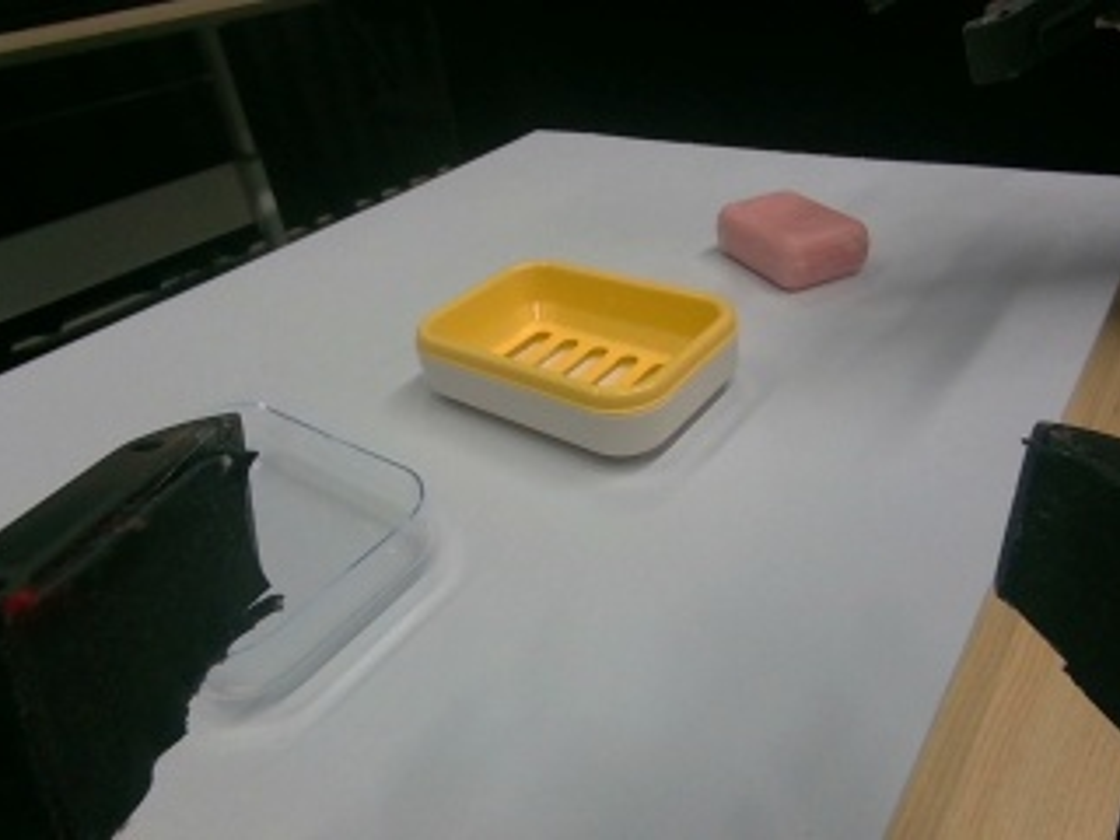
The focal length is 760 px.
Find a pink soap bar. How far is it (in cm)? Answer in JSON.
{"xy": [789, 236], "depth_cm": 40.4}
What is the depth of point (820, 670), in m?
0.22
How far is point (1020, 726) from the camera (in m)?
0.20
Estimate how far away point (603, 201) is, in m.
0.56
